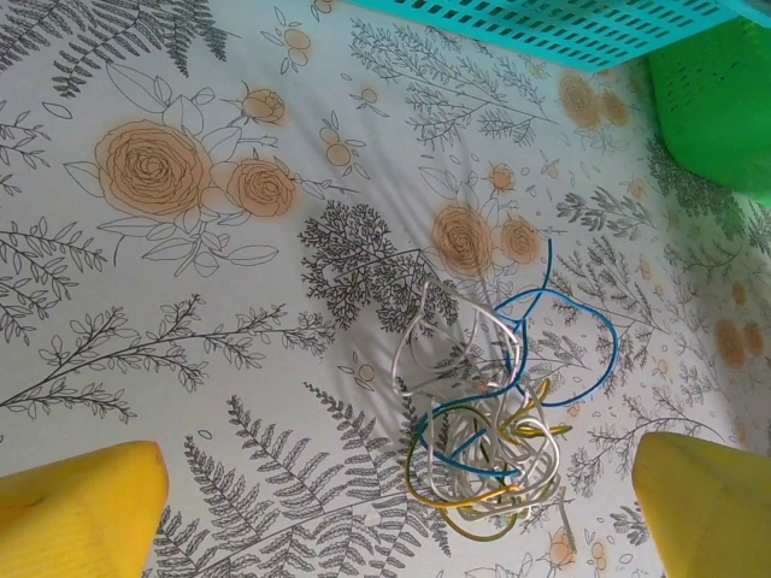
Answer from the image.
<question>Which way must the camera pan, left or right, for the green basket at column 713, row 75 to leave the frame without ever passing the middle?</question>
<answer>Left.</answer>
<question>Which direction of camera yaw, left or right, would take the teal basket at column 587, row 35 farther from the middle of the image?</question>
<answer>Left.</answer>
